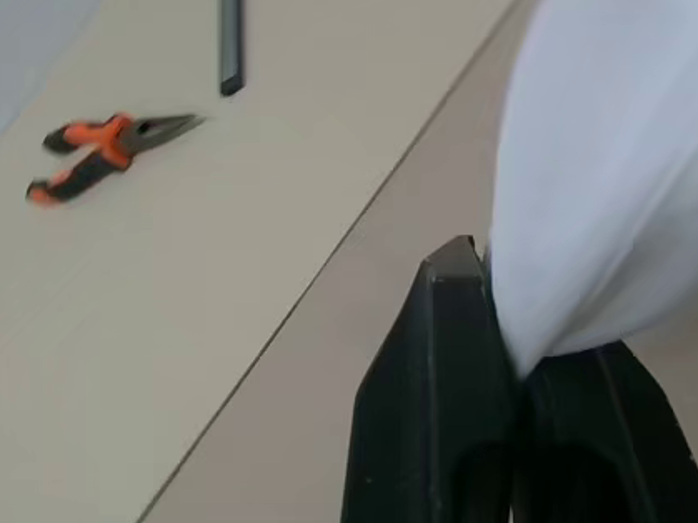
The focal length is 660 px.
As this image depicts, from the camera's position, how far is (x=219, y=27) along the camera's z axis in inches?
16.03

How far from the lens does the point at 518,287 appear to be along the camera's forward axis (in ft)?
0.224

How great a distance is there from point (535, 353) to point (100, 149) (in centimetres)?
39.4

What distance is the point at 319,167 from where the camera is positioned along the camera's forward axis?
313 millimetres

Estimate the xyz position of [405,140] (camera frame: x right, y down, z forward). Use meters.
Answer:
(0.025, -0.053, 0.284)

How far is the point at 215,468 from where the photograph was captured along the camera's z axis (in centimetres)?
28.9

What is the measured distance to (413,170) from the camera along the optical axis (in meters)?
0.276

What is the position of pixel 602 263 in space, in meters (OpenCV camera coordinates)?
(0.027, 0.000, 0.067)

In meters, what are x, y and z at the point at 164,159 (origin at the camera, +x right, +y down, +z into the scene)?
(-0.108, -0.061, 0.396)

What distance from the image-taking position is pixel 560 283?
67 millimetres

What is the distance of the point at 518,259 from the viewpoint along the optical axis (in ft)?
0.228

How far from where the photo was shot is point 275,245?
31.3cm

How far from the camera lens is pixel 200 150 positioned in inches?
14.83

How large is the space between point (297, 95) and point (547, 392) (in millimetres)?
299

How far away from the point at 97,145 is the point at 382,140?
0.732 ft

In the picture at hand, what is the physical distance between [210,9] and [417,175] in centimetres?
23.3
